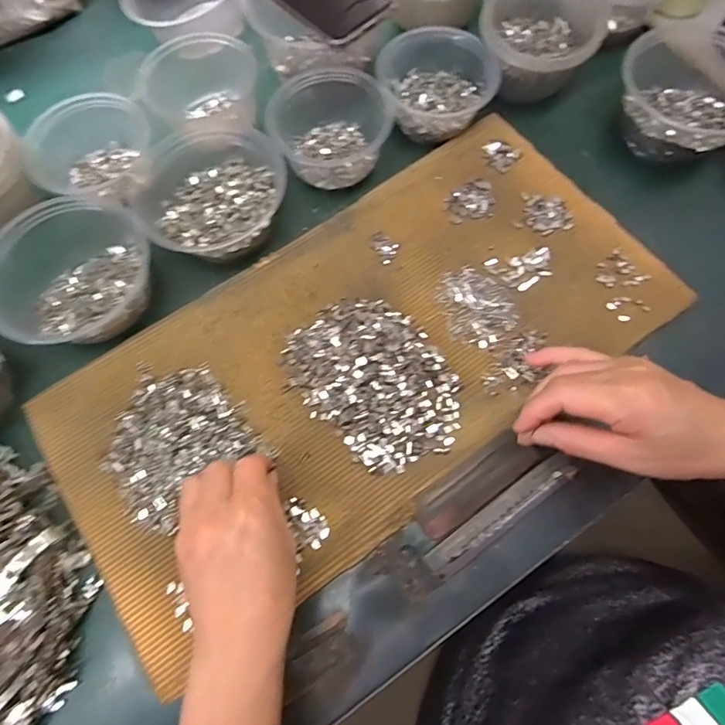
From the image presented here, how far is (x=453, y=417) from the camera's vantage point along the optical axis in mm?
374

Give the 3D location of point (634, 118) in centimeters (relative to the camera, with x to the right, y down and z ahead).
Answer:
(25.9, -23.2, 43.8)

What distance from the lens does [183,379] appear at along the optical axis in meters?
0.390

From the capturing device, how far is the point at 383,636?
12.89 inches

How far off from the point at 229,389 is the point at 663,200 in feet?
1.572

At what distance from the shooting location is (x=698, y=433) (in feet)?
0.865

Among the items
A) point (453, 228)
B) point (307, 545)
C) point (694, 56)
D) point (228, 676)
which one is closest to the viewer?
point (228, 676)

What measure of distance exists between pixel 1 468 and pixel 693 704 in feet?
1.570

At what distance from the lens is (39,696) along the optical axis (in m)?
0.312

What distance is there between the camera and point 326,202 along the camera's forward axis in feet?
1.517

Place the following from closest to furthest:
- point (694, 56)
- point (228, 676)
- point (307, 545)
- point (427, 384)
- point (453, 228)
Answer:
point (228, 676) < point (307, 545) < point (427, 384) < point (453, 228) < point (694, 56)

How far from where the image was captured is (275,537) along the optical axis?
0.288m

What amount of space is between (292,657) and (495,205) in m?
0.416

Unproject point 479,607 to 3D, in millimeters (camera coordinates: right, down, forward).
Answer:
(86, 180, 339)

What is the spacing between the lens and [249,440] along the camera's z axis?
372 millimetres

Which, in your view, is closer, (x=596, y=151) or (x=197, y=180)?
(x=197, y=180)

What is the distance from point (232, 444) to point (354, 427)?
98 millimetres

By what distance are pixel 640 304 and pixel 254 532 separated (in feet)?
1.190

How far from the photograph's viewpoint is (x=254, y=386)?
391mm

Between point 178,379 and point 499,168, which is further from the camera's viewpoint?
point 499,168

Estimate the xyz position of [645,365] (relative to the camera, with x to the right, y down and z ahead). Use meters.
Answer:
(0.178, 0.002, 0.291)

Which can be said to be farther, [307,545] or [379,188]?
[379,188]

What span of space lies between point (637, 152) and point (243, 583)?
20.71 inches
